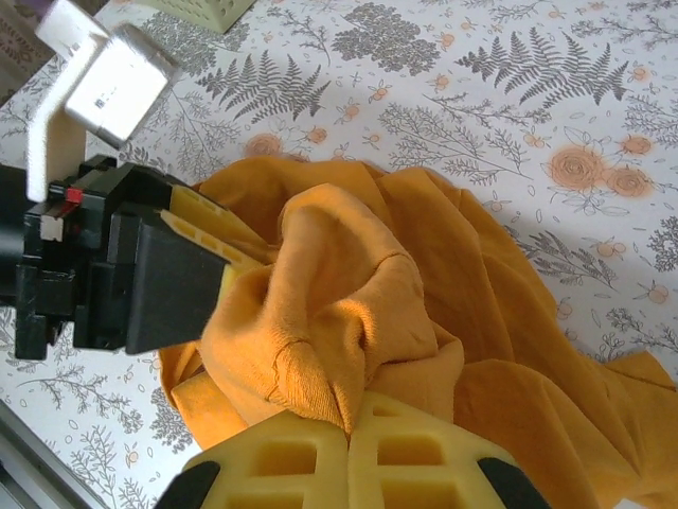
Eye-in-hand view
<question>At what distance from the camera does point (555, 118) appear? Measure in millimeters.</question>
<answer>about 377mm</answer>
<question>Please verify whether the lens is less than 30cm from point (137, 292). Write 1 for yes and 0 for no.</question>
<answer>1</answer>
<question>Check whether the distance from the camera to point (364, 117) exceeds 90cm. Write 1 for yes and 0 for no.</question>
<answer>0</answer>
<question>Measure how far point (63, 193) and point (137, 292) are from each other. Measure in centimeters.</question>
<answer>about 4.8cm</answer>
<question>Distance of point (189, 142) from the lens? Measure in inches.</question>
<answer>about 17.2in</answer>
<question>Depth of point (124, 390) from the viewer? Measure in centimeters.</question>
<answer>about 34.4cm</answer>
